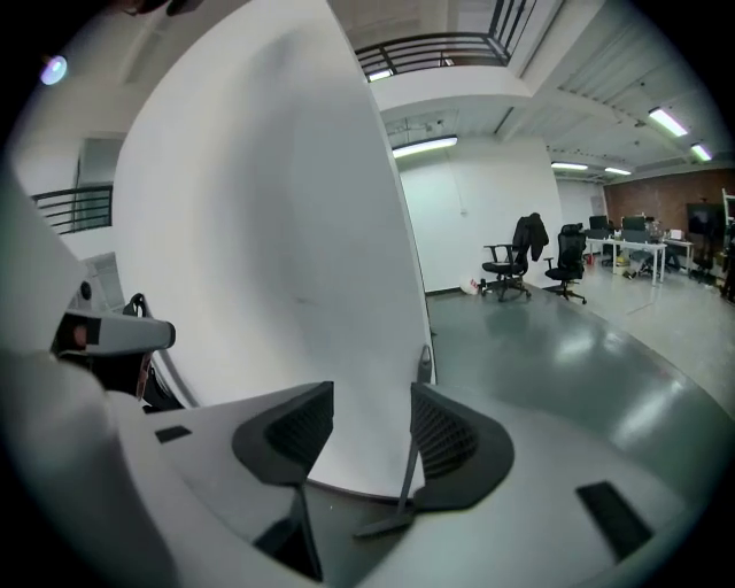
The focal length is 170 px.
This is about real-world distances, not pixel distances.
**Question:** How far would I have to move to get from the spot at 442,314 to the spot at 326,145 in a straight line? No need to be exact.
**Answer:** around 8 ft

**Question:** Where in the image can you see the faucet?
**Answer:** I can't see the faucet here.

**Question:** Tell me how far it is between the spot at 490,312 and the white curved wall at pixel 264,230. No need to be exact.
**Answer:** around 8 ft

